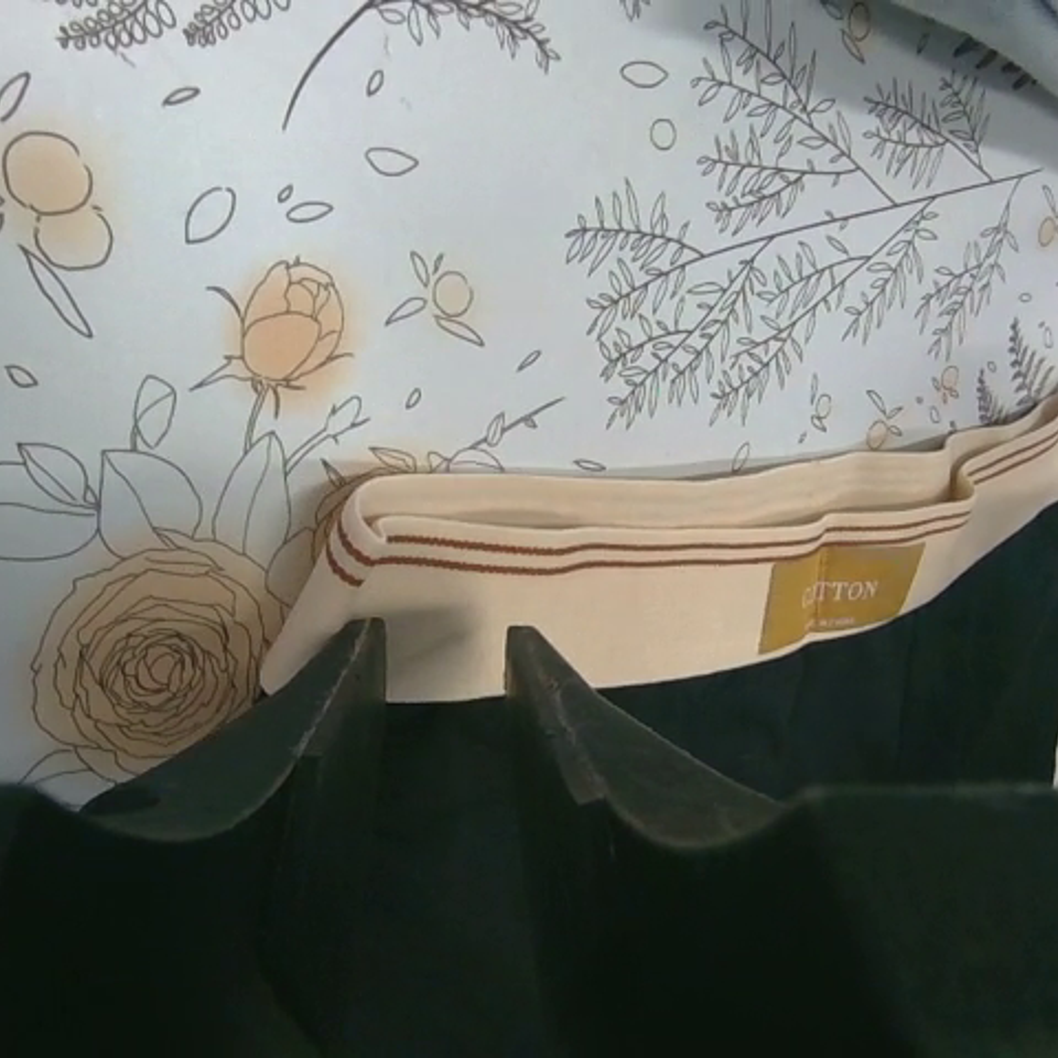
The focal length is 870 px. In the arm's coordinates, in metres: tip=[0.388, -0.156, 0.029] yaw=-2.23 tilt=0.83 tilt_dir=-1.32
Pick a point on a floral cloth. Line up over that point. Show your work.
Floral cloth: pixel (131, 274)
Where the gripper would land: (421, 629)
Error right in the image: about -0.045 m
Error up in the image: about 0.060 m
Image right, in the arm's axes = (cos(yaw), sin(yaw)) = (cos(-2.23), sin(-2.23)) = (-0.612, -0.790)
Image up, in the arm's axes = (-sin(yaw), cos(yaw)) = (0.790, -0.612)
Move = error right * image right + error up * image up = -0.045 * (-0.612, -0.790) + 0.060 * (0.790, -0.612) = (0.075, -0.001) m
Target = tip + move = (0.388, -0.156) + (0.075, -0.001) = (0.463, -0.157) m
Distance to move = sqrt(0.075^2 + (-0.001)^2) = 0.075 m
Lined up to begin with (within 0.02 m)? 0.075 >= 0.02, so no
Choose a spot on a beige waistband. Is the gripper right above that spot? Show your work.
Beige waistband: pixel (655, 583)
Where the gripper would land: (421, 629)
Error right in the image: about 0.057 m
Error up in the image: about -0.002 m
Image right, in the arm's axes = (cos(yaw), sin(yaw)) = (cos(-2.23), sin(-2.23)) = (-0.612, -0.790)
Image up, in the arm's axes = (-sin(yaw), cos(yaw)) = (0.790, -0.612)
Move = error right * image right + error up * image up = 0.057 * (-0.612, -0.790) + (-0.002) * (0.790, -0.612) = (-0.036, -0.044) m
Target = tip + move = (0.388, -0.156) + (-0.036, -0.044) = (0.352, -0.200) m
Distance to move = sqrt((-0.036)^2 + (-0.044)^2) = 0.057 m
Lined up (within 0.02 m)? 0.057 >= 0.02, so no
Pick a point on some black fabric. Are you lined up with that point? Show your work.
Black fabric: pixel (940, 695)
Where the gripper would land: (421, 629)
Error right in the image: about 0.187 m
Error up in the image: about -0.060 m
Image right, in the arm's axes = (cos(yaw), sin(yaw)) = (cos(-2.23), sin(-2.23)) = (-0.612, -0.790)
Image up, in the arm's axes = (-sin(yaw), cos(yaw)) = (0.790, -0.612)
Move = error right * image right + error up * image up = 0.187 * (-0.612, -0.790) + (-0.060) * (0.790, -0.612) = (-0.162, -0.111) m
Target = tip + move = (0.388, -0.156) + (-0.162, -0.111) = (0.226, -0.267) m
Distance to move = sqrt((-0.162)^2 + (-0.111)^2) = 0.196 m
Lined up (within 0.02 m)? 0.196 >= 0.02, so no
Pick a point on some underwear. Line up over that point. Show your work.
Underwear: pixel (979, 545)
Where the gripper would land: (421, 629)
Error right in the image: about 0.203 m
Error up in the image: about -0.014 m (measured parallel to the ground, though from here the point appears above the landing spot)
Image right, in the arm's axes = (cos(yaw), sin(yaw)) = (cos(-2.23), sin(-2.23)) = (-0.612, -0.790)
Image up, in the arm's axes = (-sin(yaw), cos(yaw)) = (0.790, -0.612)
Move = error right * image right + error up * image up = 0.203 * (-0.612, -0.790) + (-0.014) * (0.790, -0.612) = (-0.135, -0.152) m
Target = tip + move = (0.388, -0.156) + (-0.135, -0.152) = (0.253, -0.308) m
Distance to move = sqrt((-0.135)^2 + (-0.152)^2) = 0.203 m
Lined up to begin with (within 0.02 m)? 0.203 >= 0.02, so no
